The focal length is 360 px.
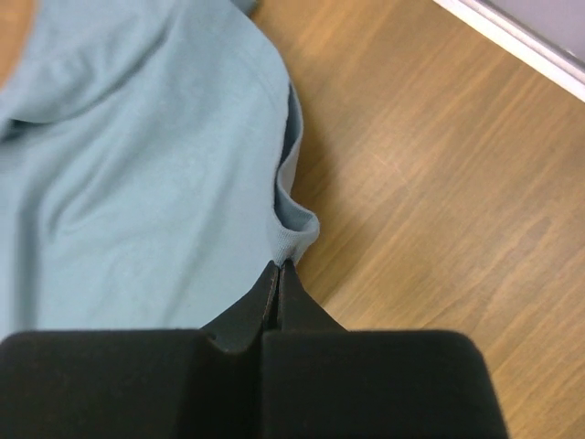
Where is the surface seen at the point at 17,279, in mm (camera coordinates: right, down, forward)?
(-223, 47, 285)

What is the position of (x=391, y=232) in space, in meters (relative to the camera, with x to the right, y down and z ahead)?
(0.063, 0.007, 0.233)

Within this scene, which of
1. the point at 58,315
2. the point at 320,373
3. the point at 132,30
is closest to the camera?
the point at 320,373

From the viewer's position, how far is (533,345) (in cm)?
21.1

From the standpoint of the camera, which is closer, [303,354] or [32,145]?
[303,354]

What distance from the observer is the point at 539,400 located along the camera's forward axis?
0.692 feet

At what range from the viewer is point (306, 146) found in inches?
9.79

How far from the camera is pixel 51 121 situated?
0.28 metres

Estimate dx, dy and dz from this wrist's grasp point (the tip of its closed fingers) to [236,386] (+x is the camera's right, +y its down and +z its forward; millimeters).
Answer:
(-2, 4, -98)

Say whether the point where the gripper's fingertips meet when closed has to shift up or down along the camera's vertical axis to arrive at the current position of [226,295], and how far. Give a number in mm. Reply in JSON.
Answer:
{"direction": "down", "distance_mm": 34}

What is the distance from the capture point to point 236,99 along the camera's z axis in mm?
254

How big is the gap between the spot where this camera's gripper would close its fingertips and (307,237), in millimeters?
24

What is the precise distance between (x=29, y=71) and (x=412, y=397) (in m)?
0.36

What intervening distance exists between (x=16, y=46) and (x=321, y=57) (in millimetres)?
287

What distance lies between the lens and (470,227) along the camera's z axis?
0.22m

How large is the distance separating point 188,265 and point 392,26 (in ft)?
0.70

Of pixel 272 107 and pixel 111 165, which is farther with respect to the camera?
pixel 111 165

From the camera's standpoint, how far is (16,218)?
283 millimetres

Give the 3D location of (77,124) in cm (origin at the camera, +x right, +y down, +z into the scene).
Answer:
(-17.2, -7.6, 28.1)

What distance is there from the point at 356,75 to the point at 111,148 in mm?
185

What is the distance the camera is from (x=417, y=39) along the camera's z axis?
8.92 inches

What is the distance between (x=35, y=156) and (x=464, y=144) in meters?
0.32

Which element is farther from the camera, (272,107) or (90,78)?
(90,78)

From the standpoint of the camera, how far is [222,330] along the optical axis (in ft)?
0.26

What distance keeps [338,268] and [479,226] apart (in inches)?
3.61

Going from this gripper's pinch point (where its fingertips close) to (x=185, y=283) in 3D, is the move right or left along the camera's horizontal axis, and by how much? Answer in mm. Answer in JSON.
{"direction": "left", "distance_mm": 73}

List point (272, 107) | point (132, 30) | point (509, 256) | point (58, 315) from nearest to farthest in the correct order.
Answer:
point (509, 256) < point (272, 107) < point (132, 30) < point (58, 315)
